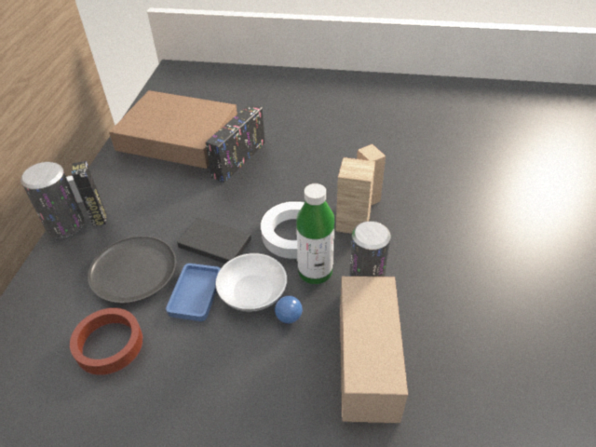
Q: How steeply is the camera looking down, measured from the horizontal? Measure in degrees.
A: 45
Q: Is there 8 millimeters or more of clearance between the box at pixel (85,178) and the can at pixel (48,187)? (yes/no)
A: yes
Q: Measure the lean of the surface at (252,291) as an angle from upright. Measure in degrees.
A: 90
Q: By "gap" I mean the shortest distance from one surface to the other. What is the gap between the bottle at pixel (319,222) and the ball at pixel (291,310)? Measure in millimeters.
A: 52
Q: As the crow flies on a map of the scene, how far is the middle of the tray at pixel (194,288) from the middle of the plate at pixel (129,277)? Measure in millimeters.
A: 117
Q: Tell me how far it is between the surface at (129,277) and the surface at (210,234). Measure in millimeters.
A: 149
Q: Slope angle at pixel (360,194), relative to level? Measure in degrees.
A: 90
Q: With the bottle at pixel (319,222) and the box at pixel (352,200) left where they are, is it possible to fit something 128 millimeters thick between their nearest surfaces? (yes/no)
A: no
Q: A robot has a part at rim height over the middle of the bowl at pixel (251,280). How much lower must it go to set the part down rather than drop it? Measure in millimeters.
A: 26
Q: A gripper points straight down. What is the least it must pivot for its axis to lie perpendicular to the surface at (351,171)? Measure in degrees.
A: 0
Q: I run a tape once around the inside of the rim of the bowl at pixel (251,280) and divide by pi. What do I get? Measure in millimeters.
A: 104
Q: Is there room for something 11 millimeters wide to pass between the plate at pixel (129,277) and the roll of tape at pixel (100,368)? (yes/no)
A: yes
